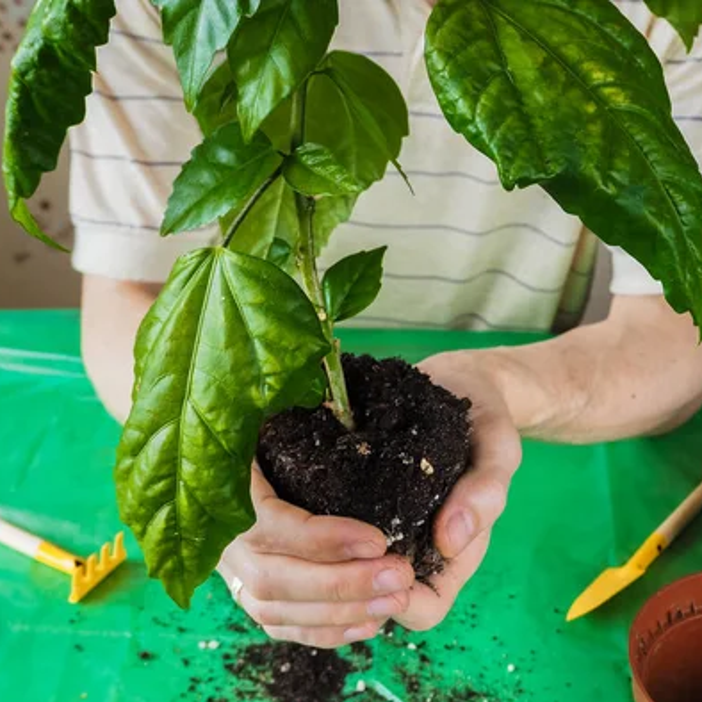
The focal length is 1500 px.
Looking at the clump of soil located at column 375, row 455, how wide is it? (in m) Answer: Just about 0.098m.
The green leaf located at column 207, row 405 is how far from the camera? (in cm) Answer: Approximately 57.6cm.
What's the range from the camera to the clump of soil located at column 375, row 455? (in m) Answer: It's roughly 0.691m from the lens.
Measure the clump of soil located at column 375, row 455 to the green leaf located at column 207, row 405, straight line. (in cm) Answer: Best guess: 13.5cm.
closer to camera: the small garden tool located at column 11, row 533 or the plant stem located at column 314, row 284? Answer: Closer: the plant stem
